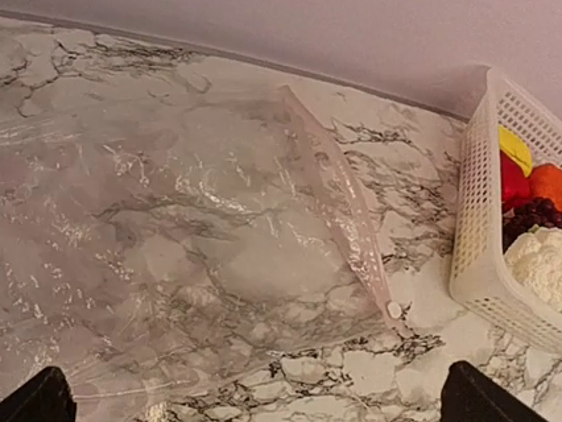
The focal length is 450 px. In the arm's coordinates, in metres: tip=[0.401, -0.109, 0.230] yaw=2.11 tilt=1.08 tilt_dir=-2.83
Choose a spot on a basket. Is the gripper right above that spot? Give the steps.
Basket: at (483, 284)
Where the gripper would land: (132, 415)
Offset right in the picture ~ 0.302 m
Offset up in the picture ~ 0.107 m
Picture right, in the arm's axes = (cos(yaw), sin(yaw)) = (cos(2.11), sin(2.11)) = (-0.513, 0.858)
Picture up, in the arm's axes = (-sin(yaw), cos(yaw)) = (-0.858, -0.513)
Move = offset right * picture right + offset up * picture up = 0.302 * (-0.513, 0.858) + 0.107 * (-0.858, -0.513) = (-0.247, 0.204) m
Goal = tip + move = (0.401, -0.109) + (-0.247, 0.204) = (0.154, 0.095) m
Length of the move = sqrt((-0.247)**2 + 0.204**2) = 0.320 m
Lined up (within 0.02 m)? 0.320 >= 0.02, so no
